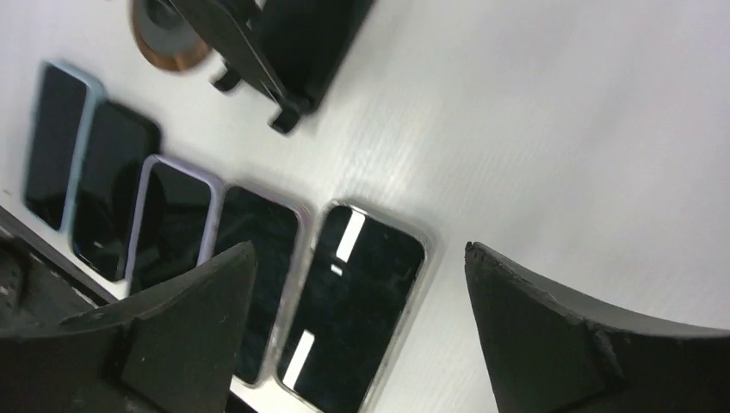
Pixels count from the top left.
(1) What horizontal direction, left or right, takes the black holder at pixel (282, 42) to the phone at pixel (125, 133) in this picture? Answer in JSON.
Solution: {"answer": "left"}
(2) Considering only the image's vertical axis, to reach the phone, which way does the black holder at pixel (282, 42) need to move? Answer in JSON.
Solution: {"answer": "down"}
